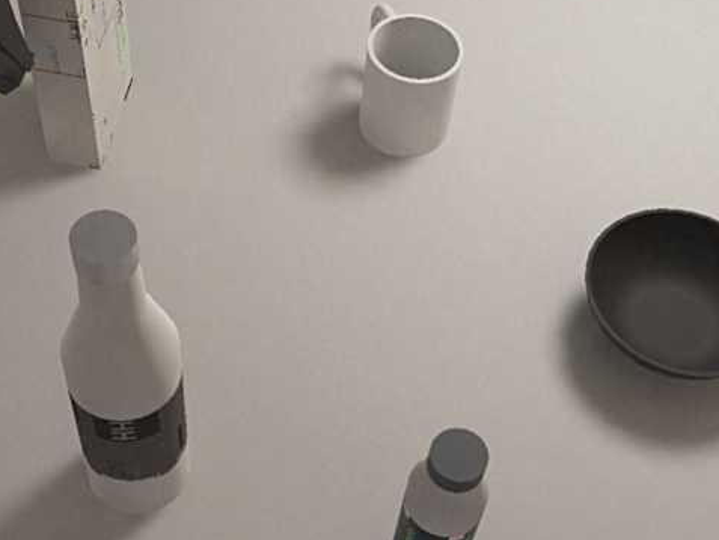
Which is nearer in depth, the bottle at [124, 371] or pixel [403, 107]? Answer: The bottle at [124, 371] is in front.
For the log: distance between pixel [645, 343] and the bowl at [685, 294] in cm? Answer: Around 5.2 cm, point to point.
Can you tell me which is farther away, pixel [357, 21] or pixel [645, 343]? Answer: Pixel [357, 21] is farther.
What's the range from the camera to the bowl at [685, 294] in cm? Answer: I'd estimate 83.2 cm.
Find the real distance, not the image one, between pixel [357, 21] and the bottle at [124, 371]. I need it in cm. Answer: Somewhere around 46.4 cm.
Where along the depth axis is pixel [101, 142], counting from the camera in cm? Answer: I'd say 84.9 cm.
